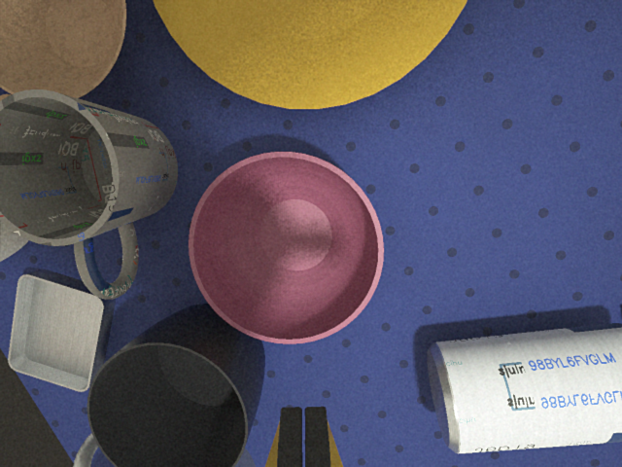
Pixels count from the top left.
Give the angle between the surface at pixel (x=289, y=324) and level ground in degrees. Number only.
78
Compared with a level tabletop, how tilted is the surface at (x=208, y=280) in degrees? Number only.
86
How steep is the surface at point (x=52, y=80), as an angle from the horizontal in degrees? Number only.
51
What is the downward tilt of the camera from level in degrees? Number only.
78
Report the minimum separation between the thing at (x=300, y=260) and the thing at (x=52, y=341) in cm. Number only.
10
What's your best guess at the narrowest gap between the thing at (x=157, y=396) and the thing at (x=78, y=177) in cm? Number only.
3
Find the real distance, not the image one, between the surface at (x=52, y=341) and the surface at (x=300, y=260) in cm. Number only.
21
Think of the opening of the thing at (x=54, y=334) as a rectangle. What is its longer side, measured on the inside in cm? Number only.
8
